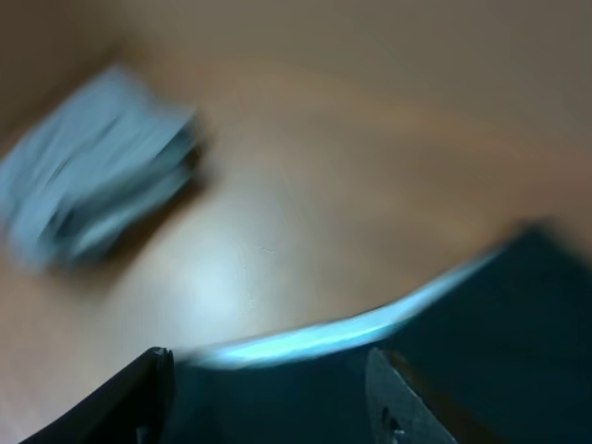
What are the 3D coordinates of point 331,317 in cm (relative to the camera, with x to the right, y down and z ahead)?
(3.5, 9.8, 41.2)

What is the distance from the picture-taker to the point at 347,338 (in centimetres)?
39.8

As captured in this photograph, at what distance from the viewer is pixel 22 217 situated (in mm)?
454

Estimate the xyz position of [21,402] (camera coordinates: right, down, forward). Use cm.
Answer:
(-29.7, 19.5, 41.1)

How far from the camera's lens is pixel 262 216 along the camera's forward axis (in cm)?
49.6

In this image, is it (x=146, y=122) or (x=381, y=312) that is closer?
(x=381, y=312)

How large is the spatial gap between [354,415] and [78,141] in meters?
0.460

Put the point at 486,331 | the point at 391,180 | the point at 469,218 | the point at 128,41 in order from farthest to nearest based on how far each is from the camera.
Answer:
the point at 128,41, the point at 391,180, the point at 469,218, the point at 486,331

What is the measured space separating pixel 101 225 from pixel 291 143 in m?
0.269

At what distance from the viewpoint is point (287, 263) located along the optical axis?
455 mm

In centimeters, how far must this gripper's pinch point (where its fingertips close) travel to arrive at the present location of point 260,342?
32.8

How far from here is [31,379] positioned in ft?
1.391

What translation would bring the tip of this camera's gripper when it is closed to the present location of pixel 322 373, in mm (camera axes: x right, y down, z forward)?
(31, 109, 289)

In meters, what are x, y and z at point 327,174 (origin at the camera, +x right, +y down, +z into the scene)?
(0.039, -0.061, 0.517)

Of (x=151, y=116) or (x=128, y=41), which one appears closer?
(x=151, y=116)

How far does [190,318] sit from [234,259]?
0.084 meters

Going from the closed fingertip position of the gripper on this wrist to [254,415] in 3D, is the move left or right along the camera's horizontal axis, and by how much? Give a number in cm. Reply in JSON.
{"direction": "left", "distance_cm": 3.3}

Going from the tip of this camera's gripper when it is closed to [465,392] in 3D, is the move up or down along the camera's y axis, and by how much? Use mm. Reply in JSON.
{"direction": "down", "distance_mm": 114}

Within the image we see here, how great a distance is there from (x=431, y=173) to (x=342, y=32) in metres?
0.227

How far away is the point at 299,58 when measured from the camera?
2.066ft

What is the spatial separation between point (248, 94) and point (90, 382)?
46.0cm

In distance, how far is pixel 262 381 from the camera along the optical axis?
0.387 meters

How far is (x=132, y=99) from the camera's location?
0.541 metres

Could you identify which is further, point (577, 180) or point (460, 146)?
point (460, 146)

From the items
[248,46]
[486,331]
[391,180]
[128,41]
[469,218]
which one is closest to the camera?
[486,331]

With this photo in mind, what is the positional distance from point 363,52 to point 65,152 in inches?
16.30

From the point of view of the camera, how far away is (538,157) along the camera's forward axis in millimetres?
477
